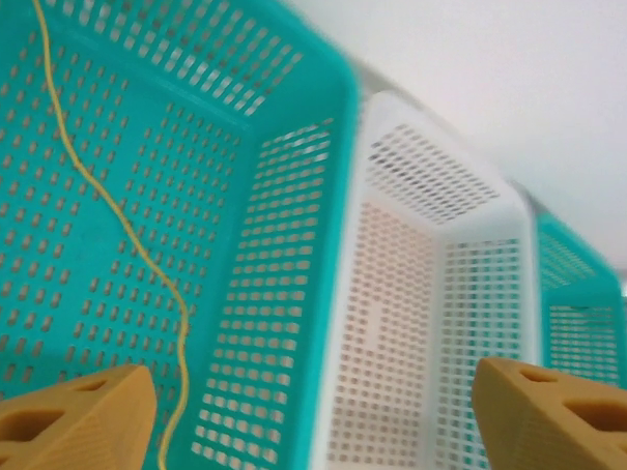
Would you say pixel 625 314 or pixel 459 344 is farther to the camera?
pixel 625 314

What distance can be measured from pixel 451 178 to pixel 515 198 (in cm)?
8.6

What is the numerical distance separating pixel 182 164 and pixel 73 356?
158mm

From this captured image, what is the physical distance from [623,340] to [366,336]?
42.2 cm

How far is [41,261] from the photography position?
0.250 m

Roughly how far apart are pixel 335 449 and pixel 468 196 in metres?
0.294

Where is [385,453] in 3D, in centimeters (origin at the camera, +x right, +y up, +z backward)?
(6.9, -21.1, -39.0)

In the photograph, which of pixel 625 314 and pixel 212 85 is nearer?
pixel 212 85

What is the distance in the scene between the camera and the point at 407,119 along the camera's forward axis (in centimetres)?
35.9

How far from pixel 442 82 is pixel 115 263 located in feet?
1.137

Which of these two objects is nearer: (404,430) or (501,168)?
(404,430)

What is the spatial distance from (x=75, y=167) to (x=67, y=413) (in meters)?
0.248

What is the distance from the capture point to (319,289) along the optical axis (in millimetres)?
256

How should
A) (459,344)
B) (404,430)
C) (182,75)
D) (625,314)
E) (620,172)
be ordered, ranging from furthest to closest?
(625,314), (620,172), (459,344), (404,430), (182,75)

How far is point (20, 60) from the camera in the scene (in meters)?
0.260

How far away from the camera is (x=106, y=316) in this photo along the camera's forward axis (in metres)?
0.267

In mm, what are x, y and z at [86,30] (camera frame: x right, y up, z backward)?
(-164, 147, -284)

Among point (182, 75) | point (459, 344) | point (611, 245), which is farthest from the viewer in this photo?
point (611, 245)

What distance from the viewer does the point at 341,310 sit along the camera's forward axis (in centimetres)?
26.3

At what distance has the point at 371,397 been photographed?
39.3 cm

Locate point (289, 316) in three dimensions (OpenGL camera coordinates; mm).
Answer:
(-16, -53, -264)

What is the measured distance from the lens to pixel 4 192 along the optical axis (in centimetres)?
24.4

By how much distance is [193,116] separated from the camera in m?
0.334
